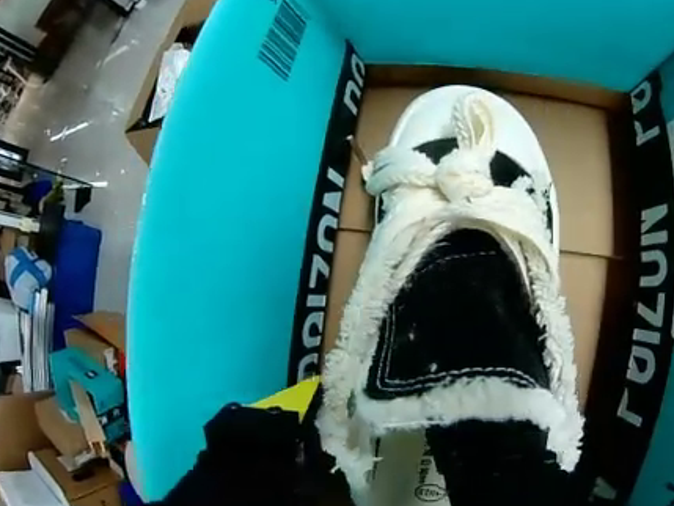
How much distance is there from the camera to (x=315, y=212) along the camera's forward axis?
161 millimetres

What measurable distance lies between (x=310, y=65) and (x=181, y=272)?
0.108 m

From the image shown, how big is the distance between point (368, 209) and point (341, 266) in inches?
1.53

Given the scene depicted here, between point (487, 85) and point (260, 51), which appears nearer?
point (260, 51)

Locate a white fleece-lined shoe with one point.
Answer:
(454, 299)

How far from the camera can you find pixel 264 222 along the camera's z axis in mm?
128

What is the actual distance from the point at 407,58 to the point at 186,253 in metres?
0.172

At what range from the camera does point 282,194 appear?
13.6 centimetres

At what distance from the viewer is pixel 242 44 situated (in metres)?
0.100

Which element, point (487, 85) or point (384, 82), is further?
point (384, 82)

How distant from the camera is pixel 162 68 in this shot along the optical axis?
0.867 metres

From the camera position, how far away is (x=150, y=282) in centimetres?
8.3

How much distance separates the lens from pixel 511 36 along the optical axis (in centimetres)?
13.3

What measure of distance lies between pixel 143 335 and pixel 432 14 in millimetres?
185

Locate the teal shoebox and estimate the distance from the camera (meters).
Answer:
[212, 236], 0.105 meters

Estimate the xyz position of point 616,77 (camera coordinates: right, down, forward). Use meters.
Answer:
(0.163, -0.109, 0.125)

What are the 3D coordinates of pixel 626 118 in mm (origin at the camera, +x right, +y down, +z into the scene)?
(197, -98, 151)

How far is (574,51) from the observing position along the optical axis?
0.403 ft

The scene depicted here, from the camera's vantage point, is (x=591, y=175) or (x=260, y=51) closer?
(x=260, y=51)
